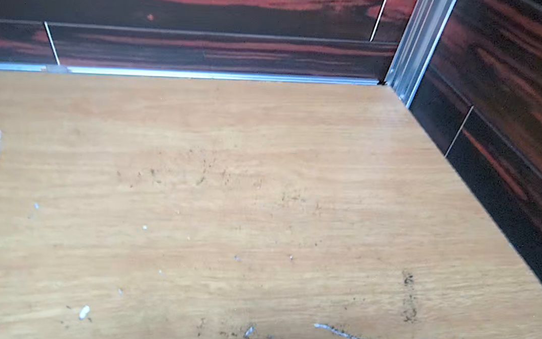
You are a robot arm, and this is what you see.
Pixel 223,277 sits 25.3 centimeters from the camera.
Pixel 133,148 sits 34.6 centimeters from the camera.
Pixel 465,189 sits 38.1 centimeters from the camera.
Pixel 3,21 sits 42.1 centimeters from the camera.
Pixel 525,49 sits 38.3 centimeters from the camera.
